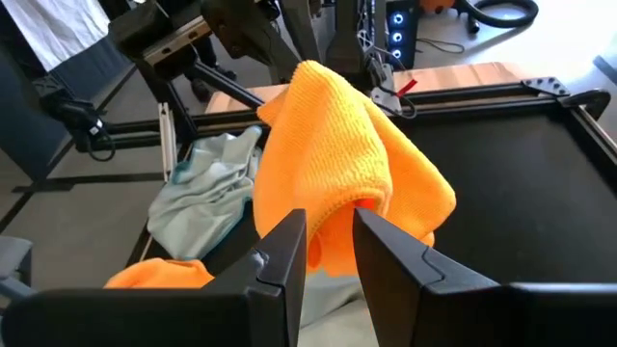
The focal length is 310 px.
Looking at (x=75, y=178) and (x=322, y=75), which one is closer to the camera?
(x=322, y=75)

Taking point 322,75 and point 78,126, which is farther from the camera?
point 78,126

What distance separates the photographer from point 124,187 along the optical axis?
1.997m

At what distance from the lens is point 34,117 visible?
2164 millimetres

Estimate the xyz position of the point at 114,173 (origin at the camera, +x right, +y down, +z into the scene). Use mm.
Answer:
(-1309, -9, 2116)

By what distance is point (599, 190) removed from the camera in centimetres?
46.2

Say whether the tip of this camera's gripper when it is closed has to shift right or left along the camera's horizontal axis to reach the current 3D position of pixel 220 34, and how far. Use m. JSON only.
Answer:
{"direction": "left", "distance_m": 0.065}

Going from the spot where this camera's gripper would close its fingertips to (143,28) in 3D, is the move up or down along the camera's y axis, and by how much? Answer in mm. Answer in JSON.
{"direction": "up", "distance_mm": 108}

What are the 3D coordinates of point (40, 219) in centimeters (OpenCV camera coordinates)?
(-163.3, 27.6, 190.6)

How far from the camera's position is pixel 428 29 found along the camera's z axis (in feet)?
8.459

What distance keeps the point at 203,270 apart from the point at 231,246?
2.58 inches

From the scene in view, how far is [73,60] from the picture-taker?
2.561 metres

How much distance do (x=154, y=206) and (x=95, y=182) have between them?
1902 mm

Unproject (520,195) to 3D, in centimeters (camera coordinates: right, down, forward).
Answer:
(32.6, 3.2, 47.8)

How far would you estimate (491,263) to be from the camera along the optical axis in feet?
1.356

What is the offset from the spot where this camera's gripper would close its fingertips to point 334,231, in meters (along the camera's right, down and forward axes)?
(0.002, 0.008, 0.036)

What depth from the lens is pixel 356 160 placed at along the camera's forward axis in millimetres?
142

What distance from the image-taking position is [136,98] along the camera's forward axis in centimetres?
270.1

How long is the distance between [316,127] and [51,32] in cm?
313.6

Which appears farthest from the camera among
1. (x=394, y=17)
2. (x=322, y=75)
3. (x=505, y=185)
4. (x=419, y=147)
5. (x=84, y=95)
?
(x=84, y=95)

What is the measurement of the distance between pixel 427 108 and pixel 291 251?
24.36 inches

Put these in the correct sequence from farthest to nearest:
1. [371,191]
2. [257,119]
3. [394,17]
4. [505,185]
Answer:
[394,17], [257,119], [505,185], [371,191]

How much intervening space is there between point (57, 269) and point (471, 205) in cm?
197.8

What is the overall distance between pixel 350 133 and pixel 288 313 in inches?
4.02

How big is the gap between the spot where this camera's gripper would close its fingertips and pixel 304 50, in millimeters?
130

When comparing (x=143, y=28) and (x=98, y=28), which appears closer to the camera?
(x=143, y=28)

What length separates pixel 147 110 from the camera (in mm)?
2537
